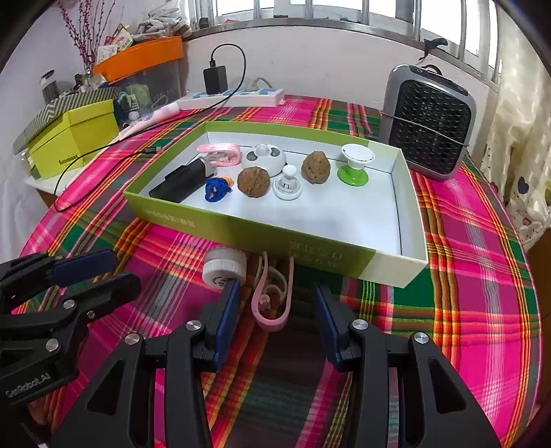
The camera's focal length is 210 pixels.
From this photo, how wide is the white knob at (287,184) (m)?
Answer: Approximately 0.023 m.
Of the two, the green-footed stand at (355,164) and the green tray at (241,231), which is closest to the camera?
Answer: The green tray sits closer.
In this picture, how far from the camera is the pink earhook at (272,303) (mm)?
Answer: I'd estimate 126 mm.
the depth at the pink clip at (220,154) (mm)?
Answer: Close to 210 mm.
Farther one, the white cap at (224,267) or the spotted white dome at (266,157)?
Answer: The spotted white dome is further away.
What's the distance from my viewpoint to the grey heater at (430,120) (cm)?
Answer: Somewhere near 16.2 cm.
